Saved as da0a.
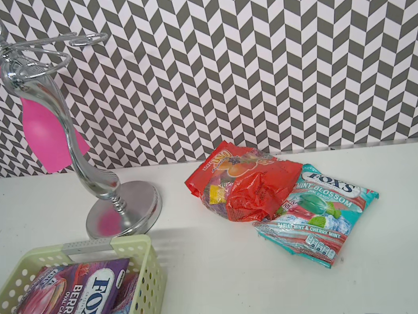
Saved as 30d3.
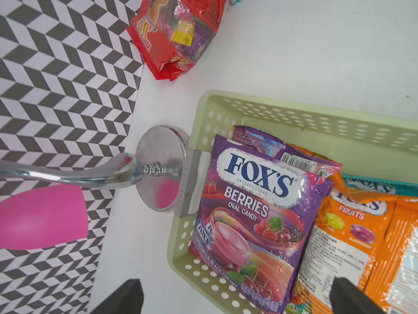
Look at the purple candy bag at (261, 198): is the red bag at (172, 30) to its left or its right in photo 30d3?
left
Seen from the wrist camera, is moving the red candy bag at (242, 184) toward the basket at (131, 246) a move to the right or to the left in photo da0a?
left
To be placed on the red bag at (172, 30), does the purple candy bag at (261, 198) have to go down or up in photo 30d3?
up
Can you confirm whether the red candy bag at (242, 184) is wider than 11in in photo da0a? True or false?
false
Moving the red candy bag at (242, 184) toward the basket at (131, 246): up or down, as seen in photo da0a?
down
